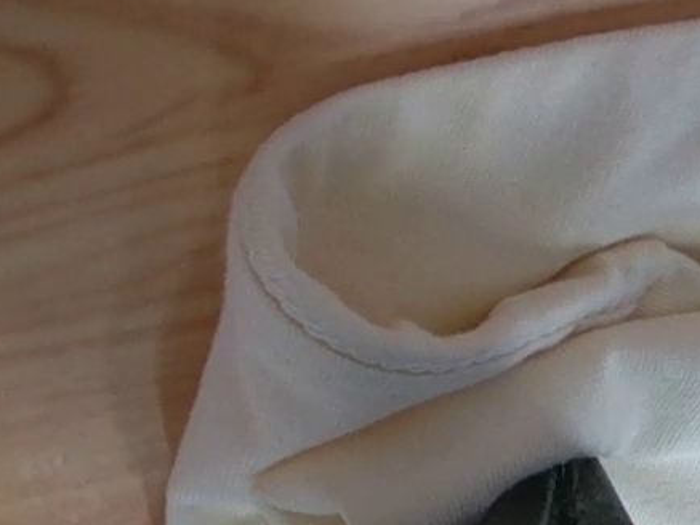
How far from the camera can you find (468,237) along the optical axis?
0.409 ft

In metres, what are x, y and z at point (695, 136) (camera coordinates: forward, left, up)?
(0.121, -0.041, 0.015)

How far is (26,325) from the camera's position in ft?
0.415

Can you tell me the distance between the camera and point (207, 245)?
0.125m

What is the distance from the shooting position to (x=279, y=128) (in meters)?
0.116

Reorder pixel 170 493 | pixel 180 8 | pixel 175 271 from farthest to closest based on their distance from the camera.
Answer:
1. pixel 170 493
2. pixel 175 271
3. pixel 180 8

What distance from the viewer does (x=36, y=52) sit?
10.5 centimetres

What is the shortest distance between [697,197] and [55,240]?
74 millimetres

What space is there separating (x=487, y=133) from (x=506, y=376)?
0.030 meters

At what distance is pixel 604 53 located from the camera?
0.114m

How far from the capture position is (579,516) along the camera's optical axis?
110 millimetres

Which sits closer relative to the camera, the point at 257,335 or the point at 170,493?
the point at 257,335

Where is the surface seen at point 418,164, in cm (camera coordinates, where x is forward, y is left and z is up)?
(11.8, -0.8, 1.1)

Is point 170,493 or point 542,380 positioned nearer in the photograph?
point 542,380

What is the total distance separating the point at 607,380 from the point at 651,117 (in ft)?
0.104

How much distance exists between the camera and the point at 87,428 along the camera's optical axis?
14.1cm

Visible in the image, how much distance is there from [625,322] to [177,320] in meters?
0.055

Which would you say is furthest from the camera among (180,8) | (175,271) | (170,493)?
(170,493)

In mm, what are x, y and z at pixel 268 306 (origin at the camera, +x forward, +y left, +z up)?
(123, 9, -5)

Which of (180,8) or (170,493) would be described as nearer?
(180,8)

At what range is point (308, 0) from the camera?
0.350 ft

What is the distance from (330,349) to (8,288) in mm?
35
